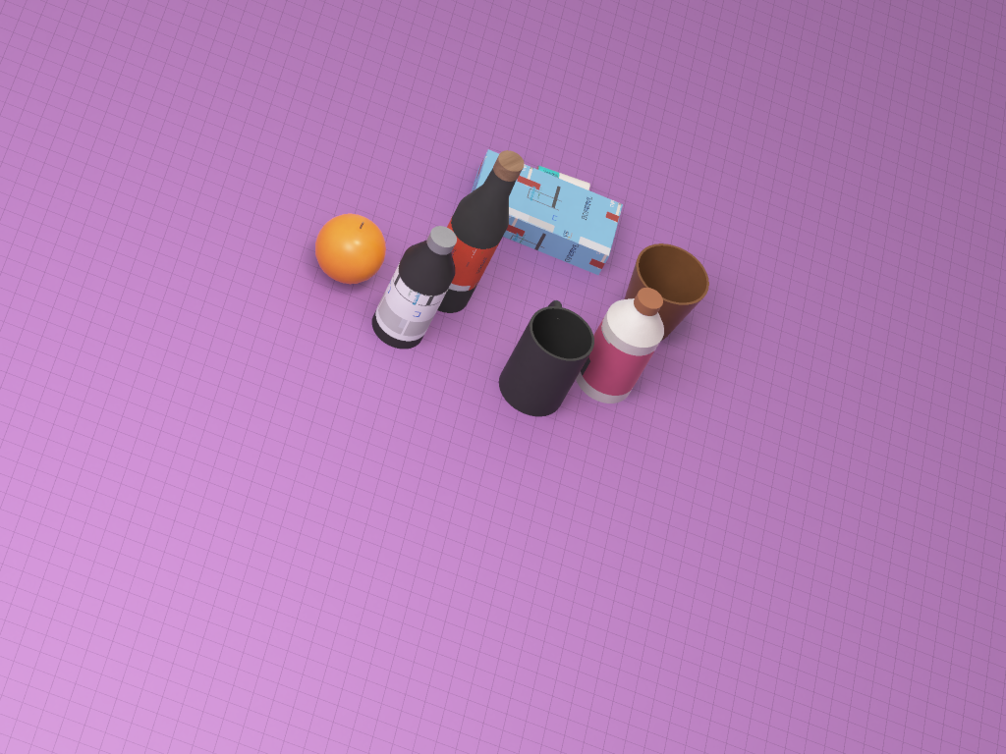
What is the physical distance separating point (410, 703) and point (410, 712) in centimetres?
1.1

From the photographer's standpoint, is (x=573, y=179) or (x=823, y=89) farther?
(x=823, y=89)

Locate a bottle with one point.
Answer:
(623, 347)

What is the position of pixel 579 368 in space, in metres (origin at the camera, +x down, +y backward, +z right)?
(-0.009, -3.971, 0.084)

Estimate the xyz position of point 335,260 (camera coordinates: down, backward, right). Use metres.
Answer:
(-0.129, -3.995, -0.186)

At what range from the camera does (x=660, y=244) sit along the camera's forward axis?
162.39 inches

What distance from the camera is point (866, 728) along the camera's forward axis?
3902 mm

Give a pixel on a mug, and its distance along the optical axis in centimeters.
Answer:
(546, 360), 394.7 centimeters

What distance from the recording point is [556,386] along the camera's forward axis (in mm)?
3978

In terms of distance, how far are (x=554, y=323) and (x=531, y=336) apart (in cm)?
6.5

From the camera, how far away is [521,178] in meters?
4.187

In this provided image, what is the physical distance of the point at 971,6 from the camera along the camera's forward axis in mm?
4717

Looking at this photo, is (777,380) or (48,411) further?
(777,380)

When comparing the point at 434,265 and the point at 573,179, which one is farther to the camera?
the point at 573,179

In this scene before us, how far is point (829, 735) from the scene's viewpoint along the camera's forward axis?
3.878m

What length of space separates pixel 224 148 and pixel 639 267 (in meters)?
0.492

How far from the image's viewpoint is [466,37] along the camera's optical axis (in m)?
4.356

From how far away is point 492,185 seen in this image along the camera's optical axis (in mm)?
3932

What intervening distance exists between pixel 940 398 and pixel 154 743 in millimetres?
1144
